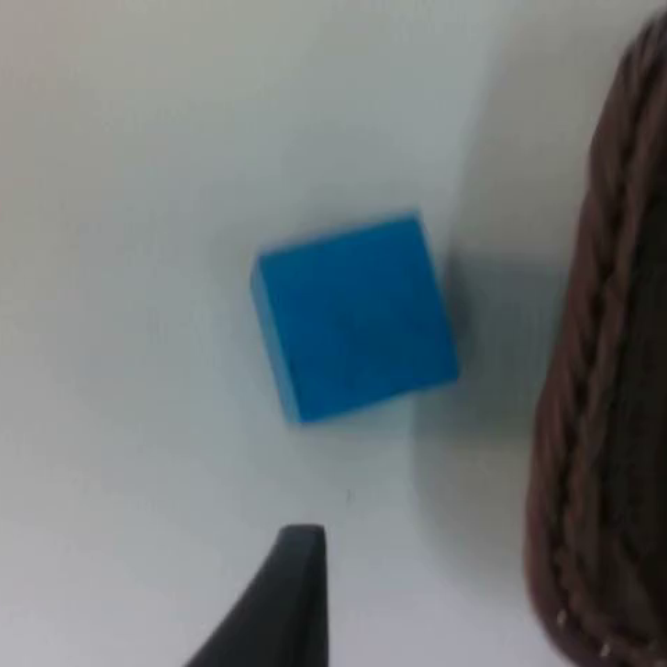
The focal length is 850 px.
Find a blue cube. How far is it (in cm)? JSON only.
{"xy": [353, 317], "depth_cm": 24.4}
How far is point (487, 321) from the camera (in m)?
0.30
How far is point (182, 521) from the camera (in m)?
0.28
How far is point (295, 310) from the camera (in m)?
0.24
